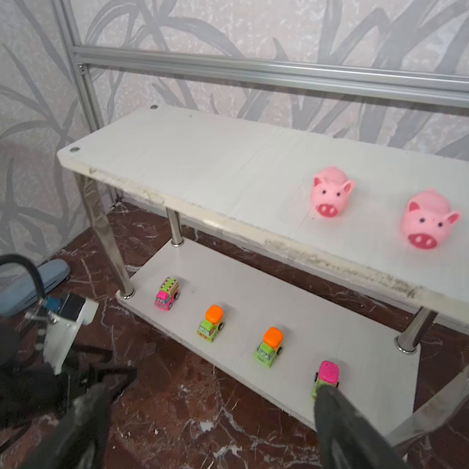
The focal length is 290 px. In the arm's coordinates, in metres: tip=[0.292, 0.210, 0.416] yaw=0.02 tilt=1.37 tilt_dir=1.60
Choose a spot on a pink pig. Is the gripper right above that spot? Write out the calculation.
Pink pig: at (430, 219)
Where the gripper would land: (215, 464)
Error right in the image ≈ 0.162 m
Error up in the image ≈ 0.125 m
Image right, in the arm's axes = (cos(yaw), sin(yaw)) = (cos(0.02), sin(0.02)) = (1.000, 0.020)
Image up, in the arm's axes = (-sin(yaw), cos(yaw)) = (-0.020, 1.000)
Move = error right × image right + error up × image up = 0.162 × (1.000, 0.020) + 0.125 × (-0.020, 1.000) = (0.160, 0.128) m
New position = tip + move = (0.292, 0.210) + (0.160, 0.128) = (0.452, 0.338) m
Distance to move = √(0.160² + 0.128²) = 0.205 m
Lined up (within 0.02 m)? 0.205 ≥ 0.02, so no
